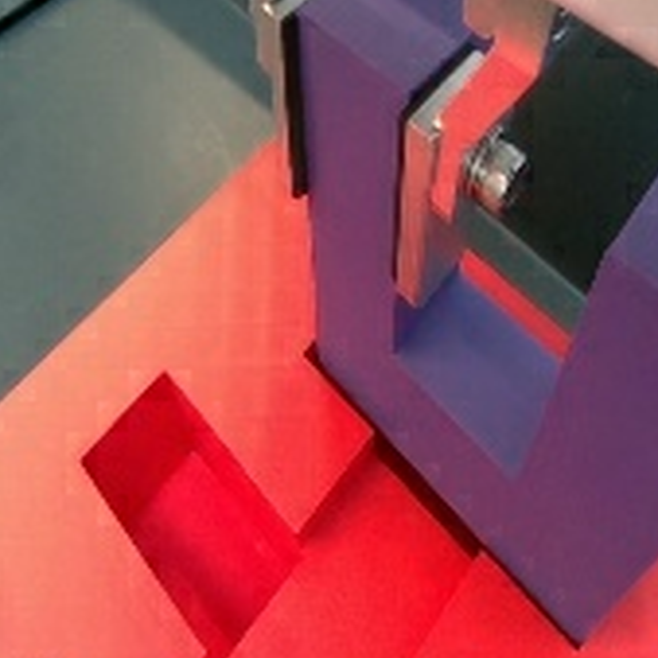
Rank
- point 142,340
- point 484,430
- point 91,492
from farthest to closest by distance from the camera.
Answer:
point 142,340 → point 91,492 → point 484,430

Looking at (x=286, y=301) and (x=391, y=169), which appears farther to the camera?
(x=286, y=301)

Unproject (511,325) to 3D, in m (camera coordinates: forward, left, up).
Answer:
(0.172, -0.052, 0.001)

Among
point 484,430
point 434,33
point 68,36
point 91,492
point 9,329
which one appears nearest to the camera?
point 434,33

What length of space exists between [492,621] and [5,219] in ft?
0.872

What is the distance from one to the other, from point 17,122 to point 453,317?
27.0 cm

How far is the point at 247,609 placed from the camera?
212mm

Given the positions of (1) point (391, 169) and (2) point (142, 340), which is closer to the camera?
(1) point (391, 169)

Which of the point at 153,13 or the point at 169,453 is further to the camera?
the point at 153,13

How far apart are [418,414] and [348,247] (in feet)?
0.140

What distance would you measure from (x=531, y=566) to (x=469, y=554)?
0.024 m

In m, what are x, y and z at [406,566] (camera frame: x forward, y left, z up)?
(0.180, -0.023, -0.053)

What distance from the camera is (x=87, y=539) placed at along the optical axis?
177 millimetres

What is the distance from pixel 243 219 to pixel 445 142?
126 mm

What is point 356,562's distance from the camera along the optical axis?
0.181 m

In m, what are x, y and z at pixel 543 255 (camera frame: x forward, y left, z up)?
(0.278, -0.098, 0.025)

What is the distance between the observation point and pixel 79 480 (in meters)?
0.185

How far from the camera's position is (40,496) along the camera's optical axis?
0.599 ft

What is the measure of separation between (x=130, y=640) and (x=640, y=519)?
130 mm

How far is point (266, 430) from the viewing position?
0.624 feet

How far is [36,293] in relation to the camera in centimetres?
28.2

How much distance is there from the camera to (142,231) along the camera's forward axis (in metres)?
0.295

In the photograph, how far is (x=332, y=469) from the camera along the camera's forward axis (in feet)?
0.604
